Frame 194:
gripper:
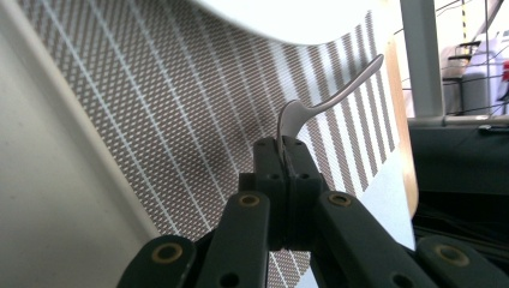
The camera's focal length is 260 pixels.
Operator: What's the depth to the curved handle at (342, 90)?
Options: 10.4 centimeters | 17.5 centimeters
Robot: 17.5 centimeters
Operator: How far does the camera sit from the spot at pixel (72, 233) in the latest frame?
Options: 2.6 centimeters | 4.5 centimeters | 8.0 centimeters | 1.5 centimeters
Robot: 8.0 centimeters
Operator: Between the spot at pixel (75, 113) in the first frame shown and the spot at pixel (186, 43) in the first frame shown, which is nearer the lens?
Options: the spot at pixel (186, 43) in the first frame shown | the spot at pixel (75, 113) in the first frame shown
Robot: the spot at pixel (75, 113) in the first frame shown
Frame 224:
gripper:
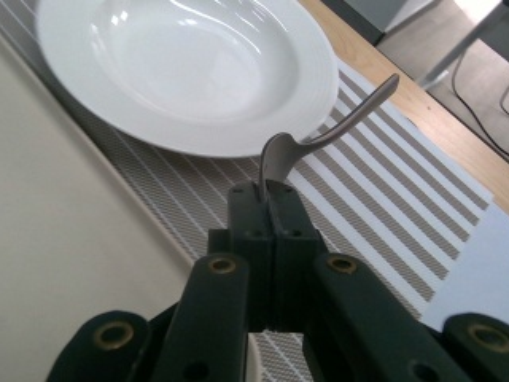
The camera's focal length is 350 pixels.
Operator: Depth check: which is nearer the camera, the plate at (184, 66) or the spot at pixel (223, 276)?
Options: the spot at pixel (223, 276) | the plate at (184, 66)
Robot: the spot at pixel (223, 276)
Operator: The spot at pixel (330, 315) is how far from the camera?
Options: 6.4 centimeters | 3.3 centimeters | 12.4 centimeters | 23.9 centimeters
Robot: 6.4 centimeters
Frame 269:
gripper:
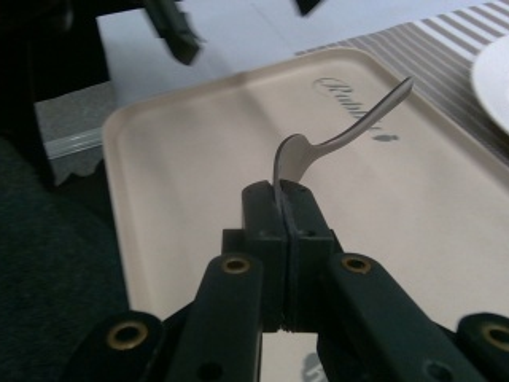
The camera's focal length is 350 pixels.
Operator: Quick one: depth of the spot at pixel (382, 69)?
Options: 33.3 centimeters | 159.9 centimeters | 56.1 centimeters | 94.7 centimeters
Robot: 33.3 centimeters
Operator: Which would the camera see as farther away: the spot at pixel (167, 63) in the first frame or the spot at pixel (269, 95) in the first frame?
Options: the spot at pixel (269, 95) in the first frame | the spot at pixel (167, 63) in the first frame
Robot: the spot at pixel (269, 95) in the first frame
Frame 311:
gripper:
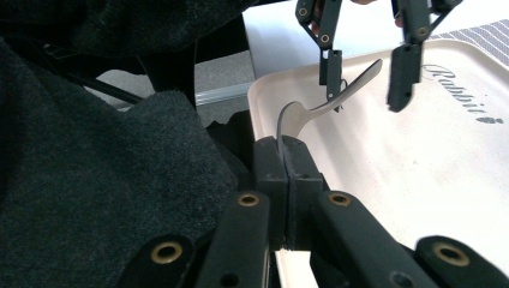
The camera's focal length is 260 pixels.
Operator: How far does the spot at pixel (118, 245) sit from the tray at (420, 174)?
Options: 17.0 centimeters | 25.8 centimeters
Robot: 25.8 centimeters
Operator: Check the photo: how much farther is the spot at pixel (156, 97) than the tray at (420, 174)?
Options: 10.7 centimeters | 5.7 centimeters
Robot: 5.7 centimeters
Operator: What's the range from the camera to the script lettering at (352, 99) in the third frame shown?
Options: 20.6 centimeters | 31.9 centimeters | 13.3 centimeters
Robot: 31.9 centimeters
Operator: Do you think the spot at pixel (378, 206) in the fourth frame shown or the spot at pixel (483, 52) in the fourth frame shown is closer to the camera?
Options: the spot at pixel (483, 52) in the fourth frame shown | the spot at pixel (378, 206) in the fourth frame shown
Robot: the spot at pixel (378, 206) in the fourth frame shown
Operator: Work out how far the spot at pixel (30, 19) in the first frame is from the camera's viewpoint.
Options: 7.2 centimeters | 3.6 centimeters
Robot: 7.2 centimeters
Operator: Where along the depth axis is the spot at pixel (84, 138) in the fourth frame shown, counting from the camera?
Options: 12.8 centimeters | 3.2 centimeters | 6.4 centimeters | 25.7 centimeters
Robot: 25.7 centimeters
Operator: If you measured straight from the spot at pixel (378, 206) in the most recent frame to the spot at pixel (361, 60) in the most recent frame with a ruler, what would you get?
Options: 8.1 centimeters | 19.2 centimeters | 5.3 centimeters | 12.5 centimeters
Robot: 19.2 centimeters
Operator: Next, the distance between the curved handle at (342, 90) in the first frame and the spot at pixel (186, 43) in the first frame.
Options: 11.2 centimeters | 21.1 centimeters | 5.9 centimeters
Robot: 11.2 centimeters
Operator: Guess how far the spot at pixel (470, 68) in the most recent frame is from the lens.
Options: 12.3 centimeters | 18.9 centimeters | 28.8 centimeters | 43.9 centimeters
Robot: 28.8 centimeters
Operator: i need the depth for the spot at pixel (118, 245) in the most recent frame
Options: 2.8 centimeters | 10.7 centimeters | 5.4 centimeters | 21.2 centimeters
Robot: 21.2 centimeters
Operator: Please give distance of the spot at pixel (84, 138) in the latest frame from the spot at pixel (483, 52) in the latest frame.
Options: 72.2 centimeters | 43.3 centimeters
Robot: 43.3 centimeters
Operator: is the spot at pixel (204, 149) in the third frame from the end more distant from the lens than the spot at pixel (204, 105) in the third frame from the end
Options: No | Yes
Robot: No
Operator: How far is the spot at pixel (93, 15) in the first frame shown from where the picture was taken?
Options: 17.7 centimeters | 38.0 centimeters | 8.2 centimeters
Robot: 8.2 centimeters
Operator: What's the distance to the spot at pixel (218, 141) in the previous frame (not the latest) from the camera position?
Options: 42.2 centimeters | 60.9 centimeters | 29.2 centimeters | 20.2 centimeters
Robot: 29.2 centimeters
